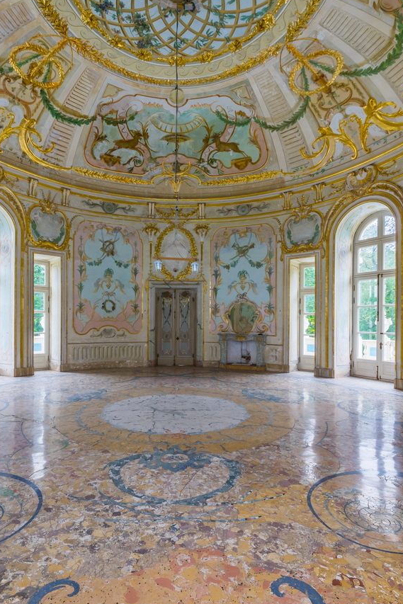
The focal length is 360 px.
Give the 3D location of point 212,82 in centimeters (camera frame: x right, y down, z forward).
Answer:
(20, -502, 870)

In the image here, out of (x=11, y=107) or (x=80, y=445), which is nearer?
(x=80, y=445)

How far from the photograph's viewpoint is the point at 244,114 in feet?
31.9

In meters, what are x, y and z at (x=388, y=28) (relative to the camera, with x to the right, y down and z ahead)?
(3.21, -4.74, 6.92)

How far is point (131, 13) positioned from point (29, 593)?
8.56 meters

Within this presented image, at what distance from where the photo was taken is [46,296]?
9.96 metres

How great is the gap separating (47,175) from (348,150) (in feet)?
24.6

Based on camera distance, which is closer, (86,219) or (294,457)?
(294,457)

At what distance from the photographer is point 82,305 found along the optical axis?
10.0 meters

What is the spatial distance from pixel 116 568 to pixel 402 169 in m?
8.82

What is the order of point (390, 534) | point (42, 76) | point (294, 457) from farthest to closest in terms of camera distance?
point (42, 76) → point (294, 457) → point (390, 534)

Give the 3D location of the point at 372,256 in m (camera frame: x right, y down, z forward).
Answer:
(4.17, -1.08, 9.50)

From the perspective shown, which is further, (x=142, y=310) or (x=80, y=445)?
(x=142, y=310)

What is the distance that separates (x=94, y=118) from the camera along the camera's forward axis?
9.27 m

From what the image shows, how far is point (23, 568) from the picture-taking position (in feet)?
6.04

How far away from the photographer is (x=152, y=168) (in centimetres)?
1083

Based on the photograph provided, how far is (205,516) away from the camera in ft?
8.16

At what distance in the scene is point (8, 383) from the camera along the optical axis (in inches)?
296

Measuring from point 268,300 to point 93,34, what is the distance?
740cm

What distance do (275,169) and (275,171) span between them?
2.9 inches

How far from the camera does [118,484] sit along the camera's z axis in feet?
9.56

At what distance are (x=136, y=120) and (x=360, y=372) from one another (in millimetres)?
8763

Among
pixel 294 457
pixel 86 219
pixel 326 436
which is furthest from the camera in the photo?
pixel 86 219
